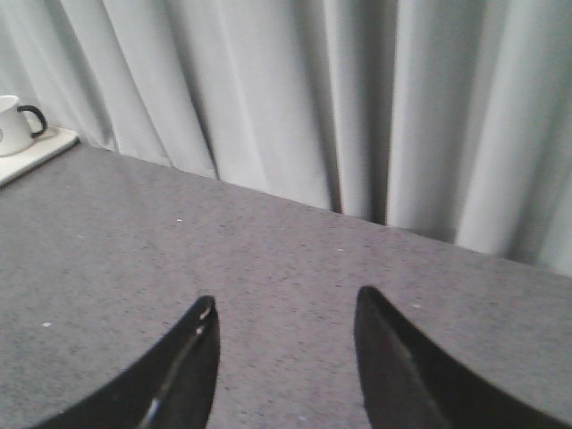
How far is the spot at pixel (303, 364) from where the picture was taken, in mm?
Somewhere near 408 millimeters.
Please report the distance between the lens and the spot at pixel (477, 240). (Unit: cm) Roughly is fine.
It's roughly 49 centimeters from the lens.
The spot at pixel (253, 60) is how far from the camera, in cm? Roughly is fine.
It's 50 centimeters away.
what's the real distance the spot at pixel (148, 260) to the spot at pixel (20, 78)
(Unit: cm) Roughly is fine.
About 52 centimeters.
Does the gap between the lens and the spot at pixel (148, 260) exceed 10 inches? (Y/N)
Y.
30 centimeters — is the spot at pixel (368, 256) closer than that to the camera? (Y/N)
N.
